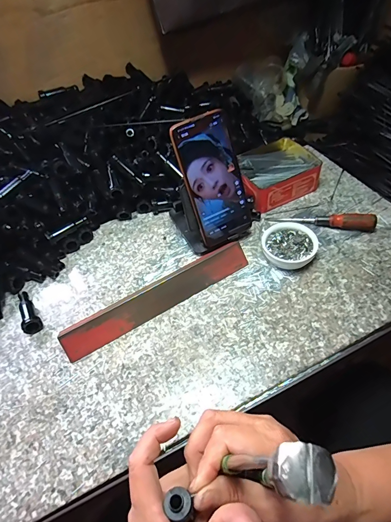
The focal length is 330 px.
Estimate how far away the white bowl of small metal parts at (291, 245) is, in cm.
45.7
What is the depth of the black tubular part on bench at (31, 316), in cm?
43.4
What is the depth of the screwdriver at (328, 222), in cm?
48.8
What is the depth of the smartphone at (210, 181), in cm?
43.9
